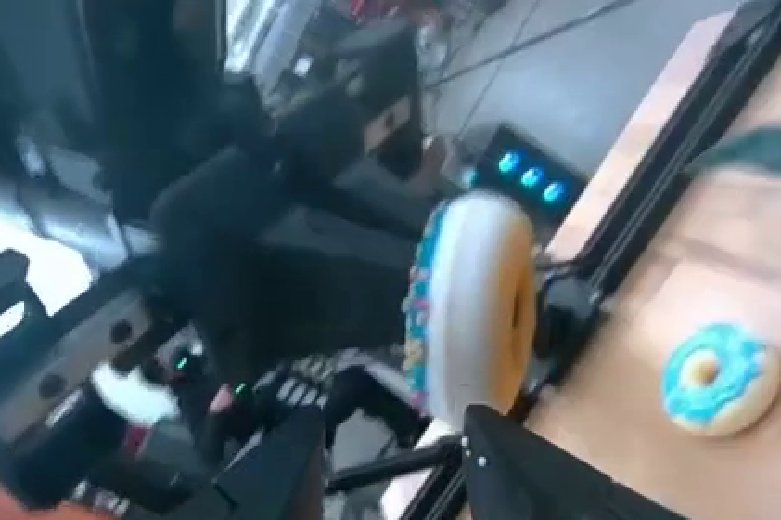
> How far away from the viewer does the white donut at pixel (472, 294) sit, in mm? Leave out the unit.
117
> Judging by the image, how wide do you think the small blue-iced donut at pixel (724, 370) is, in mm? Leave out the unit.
77
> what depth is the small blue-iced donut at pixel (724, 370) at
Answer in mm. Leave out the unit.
410
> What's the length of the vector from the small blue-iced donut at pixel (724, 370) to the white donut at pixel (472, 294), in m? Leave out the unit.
0.378
